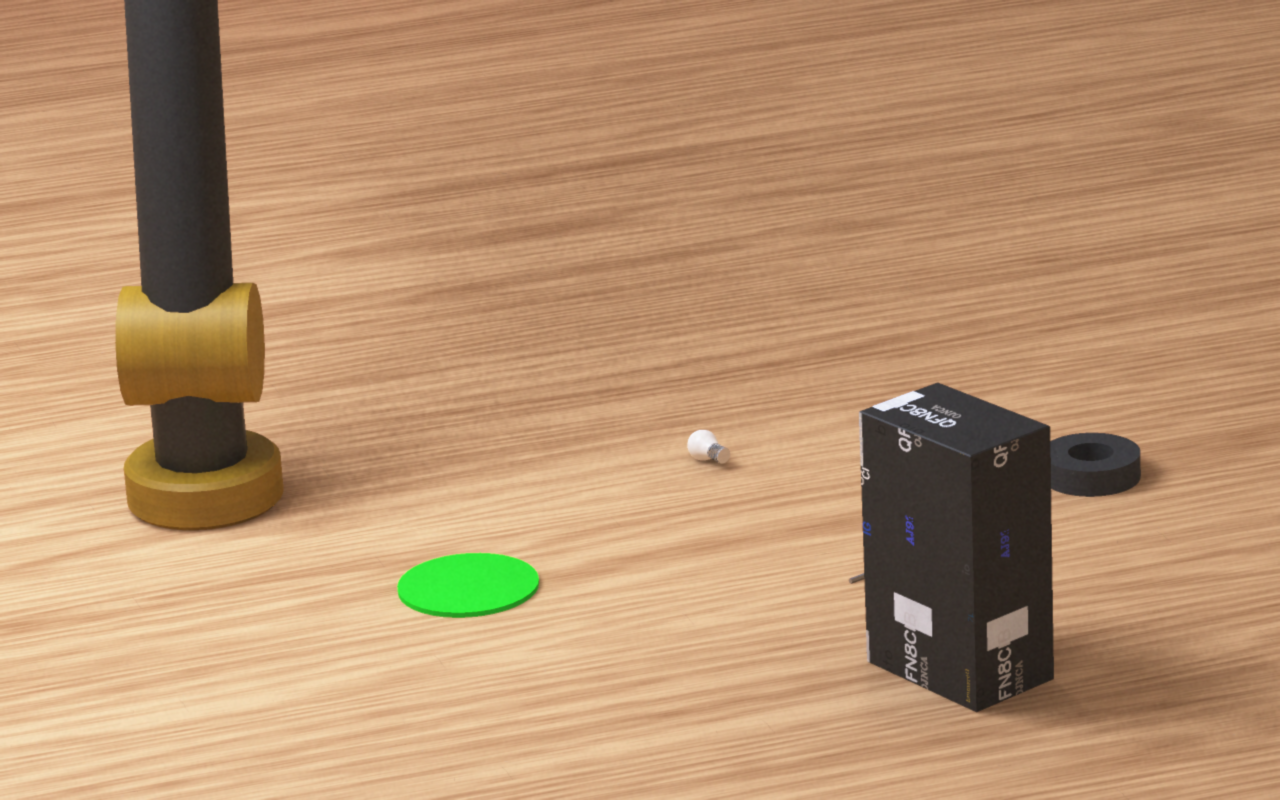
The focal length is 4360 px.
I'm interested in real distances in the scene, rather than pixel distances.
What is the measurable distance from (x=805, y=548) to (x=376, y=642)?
30.8 centimetres

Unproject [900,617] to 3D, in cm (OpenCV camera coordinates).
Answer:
(16.4, 13.7, 274.1)

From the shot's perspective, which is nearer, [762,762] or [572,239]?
[762,762]

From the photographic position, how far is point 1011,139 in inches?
145.86

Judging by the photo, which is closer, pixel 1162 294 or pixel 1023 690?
pixel 1023 690

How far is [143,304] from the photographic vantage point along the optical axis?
118.18 inches

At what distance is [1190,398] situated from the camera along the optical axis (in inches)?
124.36

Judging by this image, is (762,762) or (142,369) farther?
(142,369)

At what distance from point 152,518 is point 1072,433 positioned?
2.148 ft

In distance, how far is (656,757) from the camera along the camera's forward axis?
267.4cm

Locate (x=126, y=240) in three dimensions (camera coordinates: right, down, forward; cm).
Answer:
(-42.2, -13.1, 358.2)

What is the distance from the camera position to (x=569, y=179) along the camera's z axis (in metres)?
3.667

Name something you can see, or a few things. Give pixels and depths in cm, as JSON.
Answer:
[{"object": "box", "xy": [957, 545], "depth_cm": 267.6}]

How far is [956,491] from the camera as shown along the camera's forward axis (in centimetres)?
266.2

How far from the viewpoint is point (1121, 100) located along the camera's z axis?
378.6cm

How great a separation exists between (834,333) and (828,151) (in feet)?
1.379

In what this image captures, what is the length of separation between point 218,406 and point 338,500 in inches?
4.44

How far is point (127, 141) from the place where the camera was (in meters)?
3.817
